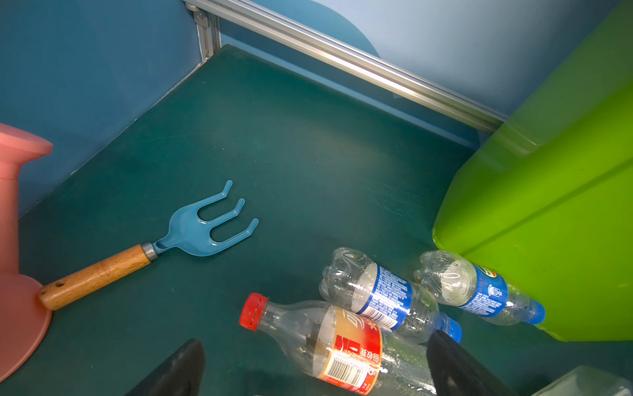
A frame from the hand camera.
- With the picture turned half a revolution, where would the gripper lie relative to the red cap at column 256, row 301, right or left?
1. left
2. right
- 1
- From the camera's perspective, should a hand pushing the blue hand fork at column 188, row 235 sideways toward the gripper start on its left or right side?
1. right
2. left
- 2
